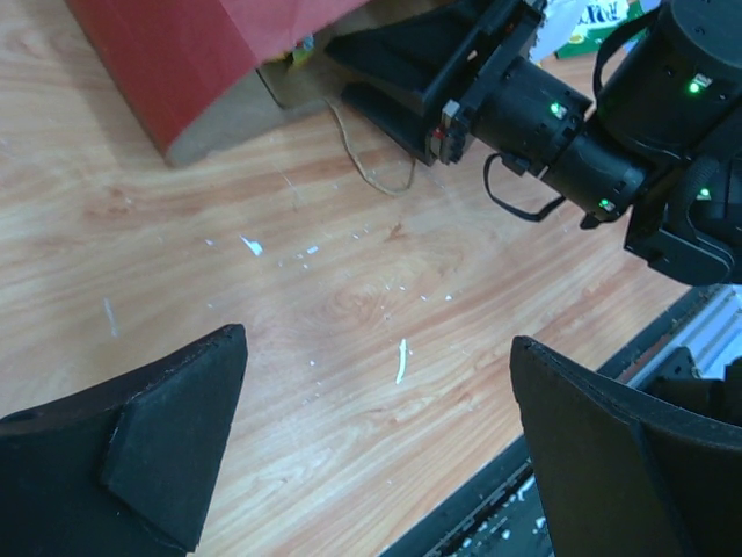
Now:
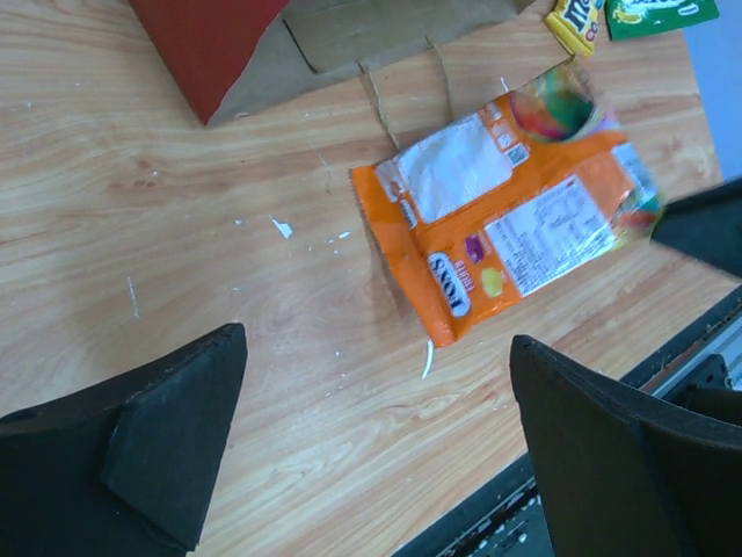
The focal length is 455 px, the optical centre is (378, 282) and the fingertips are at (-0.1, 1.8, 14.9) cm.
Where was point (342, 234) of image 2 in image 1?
[311, 249]
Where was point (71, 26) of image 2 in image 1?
[42, 68]
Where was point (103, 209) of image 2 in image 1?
[80, 236]
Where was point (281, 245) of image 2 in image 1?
[252, 262]
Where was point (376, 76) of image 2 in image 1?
[339, 107]
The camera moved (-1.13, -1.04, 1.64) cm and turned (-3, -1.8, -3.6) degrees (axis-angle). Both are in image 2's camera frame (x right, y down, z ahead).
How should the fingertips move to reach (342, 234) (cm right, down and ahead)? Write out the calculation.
In image 1: (311, 249)
Lens distortion: small
Corrected for the turn = (311, 249) rotated by (3, 1.8, 3.6) degrees = (328, 221)
Parallax in x = 328 - 342 = -14 px
Pixels from centre = 328 - 378 = -50 px
Depth = (focal length × move right - pixels from centre × move ahead) / parallax = (455 × (-1.13) - (-50) × 1.64) / (-14) = (-514.15 - (-82)) / (-14) = -432.15 / (-14) = 30.9 cm
Right of the camera = (x - centre x) × depth / focal length = (342 - 378) × 30.9 / 455 = -2.4 cm
Down from the camera = (y - centre y) × depth / focal length = (234 - 282) × 30.9 / 455 = -3.3 cm
Offset = (right, down, depth) - fingertips = (-2.4, -3.3, 30.9) - (-0.1, 1.8, 14.9) = (-2.3, -5.1, 16.0) cm
Between the fingers? no
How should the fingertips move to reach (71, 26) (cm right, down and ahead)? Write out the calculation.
In image 1: (42, 68)
Lens distortion: small
Corrected for the turn = (42, 68) rotated by (3, 1.8, 3.6) degrees = (70, 23)
Parallax in y = 23 - 26 = -3 px, too small to triangulate
Depth ≈ 23.6 cm
Right of the camera ≈ -16.2 cm
Down from the camera ≈ -13.5 cm
Offset = (right, down, depth) - fingertips = (-16.2, -13.5, 23.6) - (-0.1, 1.8, 14.9) = (-16.1, -15.3, 8.7) cm
Between the fingers? no
